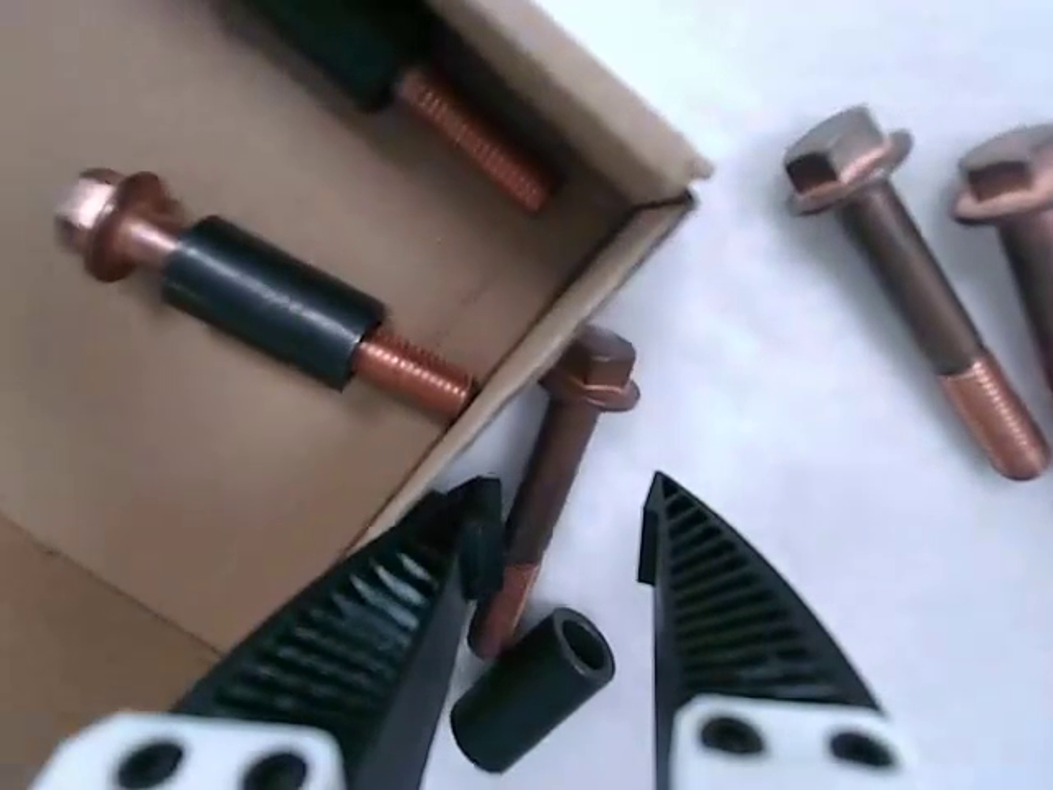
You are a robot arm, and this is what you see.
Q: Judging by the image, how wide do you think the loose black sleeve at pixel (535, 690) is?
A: approx. 0.019 m
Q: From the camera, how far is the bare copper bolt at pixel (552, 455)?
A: approx. 0.147 m
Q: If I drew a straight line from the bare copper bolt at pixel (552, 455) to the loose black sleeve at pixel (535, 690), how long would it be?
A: approx. 0.054 m
